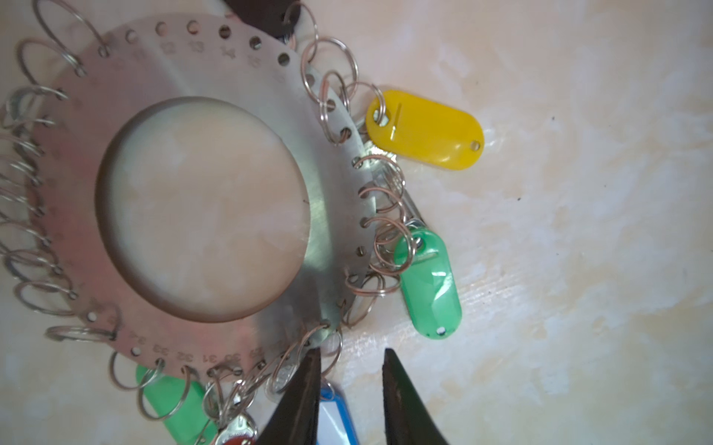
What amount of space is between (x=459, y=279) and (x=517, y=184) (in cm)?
4.6

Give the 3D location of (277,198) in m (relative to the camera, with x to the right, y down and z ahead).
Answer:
(-0.032, -0.008, 0.108)

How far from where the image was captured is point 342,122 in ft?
0.34

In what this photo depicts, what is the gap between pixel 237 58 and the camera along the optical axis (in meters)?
0.10

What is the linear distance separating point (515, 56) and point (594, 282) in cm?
9.8

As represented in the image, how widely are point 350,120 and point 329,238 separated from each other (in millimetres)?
47

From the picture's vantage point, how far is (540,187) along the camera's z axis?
0.11m

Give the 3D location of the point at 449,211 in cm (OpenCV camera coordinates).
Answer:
(4.3, -0.3, 10.8)

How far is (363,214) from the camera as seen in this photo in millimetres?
107

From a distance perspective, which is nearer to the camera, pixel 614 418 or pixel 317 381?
pixel 317 381

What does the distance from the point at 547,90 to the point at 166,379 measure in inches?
8.06

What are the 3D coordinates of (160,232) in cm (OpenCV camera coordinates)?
(-8.4, 0.6, 11.0)

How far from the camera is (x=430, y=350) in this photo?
0.12 meters

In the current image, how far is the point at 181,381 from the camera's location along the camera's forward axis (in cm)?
11.7

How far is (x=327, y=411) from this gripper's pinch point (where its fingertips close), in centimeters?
4.6

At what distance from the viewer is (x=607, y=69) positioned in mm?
100

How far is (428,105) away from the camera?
3.87 inches

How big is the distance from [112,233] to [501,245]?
0.17 meters

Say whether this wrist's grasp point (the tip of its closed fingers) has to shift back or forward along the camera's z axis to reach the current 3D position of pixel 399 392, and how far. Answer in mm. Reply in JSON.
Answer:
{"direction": "back", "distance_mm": 24}

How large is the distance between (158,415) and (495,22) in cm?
22.4

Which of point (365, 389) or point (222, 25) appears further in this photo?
point (365, 389)

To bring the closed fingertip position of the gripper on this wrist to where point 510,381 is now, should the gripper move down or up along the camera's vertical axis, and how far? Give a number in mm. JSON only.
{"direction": "down", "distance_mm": 22}

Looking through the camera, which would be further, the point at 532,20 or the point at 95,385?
the point at 95,385

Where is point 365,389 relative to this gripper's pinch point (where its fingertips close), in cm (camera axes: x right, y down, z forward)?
(0.8, 2.7, 2.6)

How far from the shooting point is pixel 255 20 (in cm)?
9.5
